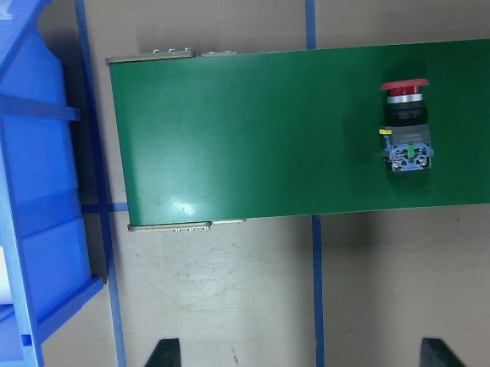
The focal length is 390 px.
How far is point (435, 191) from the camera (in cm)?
37.0
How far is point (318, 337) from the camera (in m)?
0.470
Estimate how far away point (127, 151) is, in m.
0.366
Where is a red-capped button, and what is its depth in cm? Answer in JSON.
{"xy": [406, 126], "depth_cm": 34.7}
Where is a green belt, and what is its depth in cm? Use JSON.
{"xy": [271, 126], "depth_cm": 36.2}
